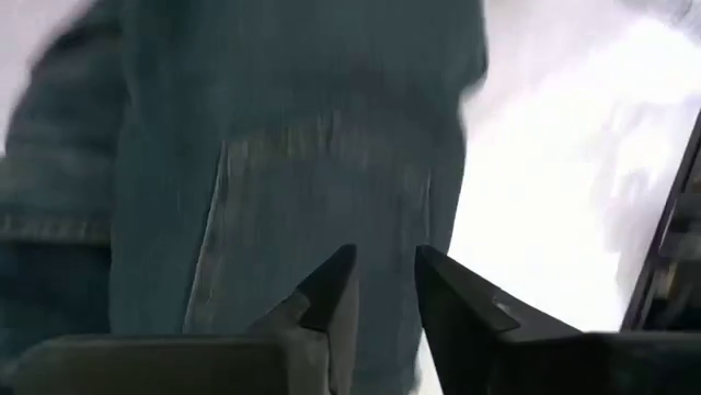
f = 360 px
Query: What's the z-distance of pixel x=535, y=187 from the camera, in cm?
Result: 31.5 cm.
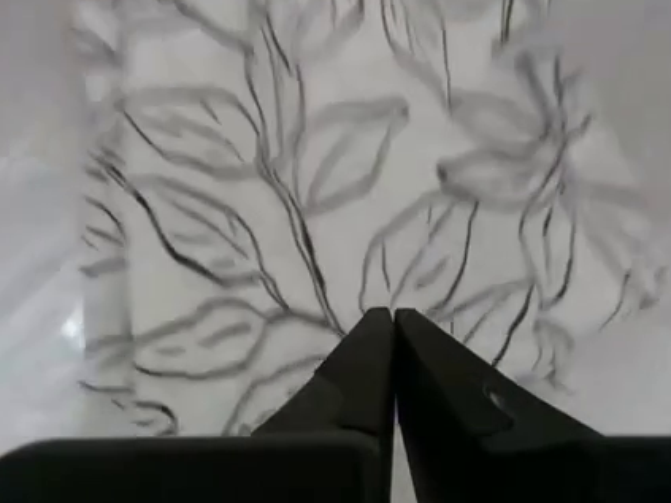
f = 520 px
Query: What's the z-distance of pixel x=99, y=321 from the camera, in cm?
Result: 18.0 cm.
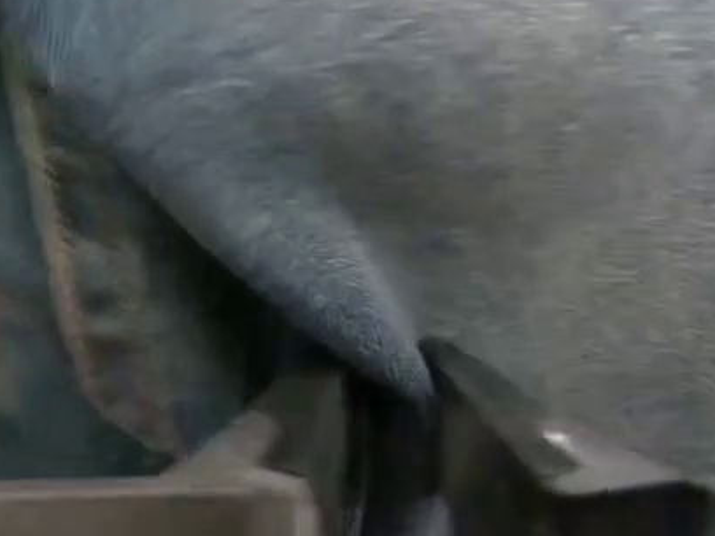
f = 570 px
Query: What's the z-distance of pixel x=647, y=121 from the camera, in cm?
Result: 11.7 cm.
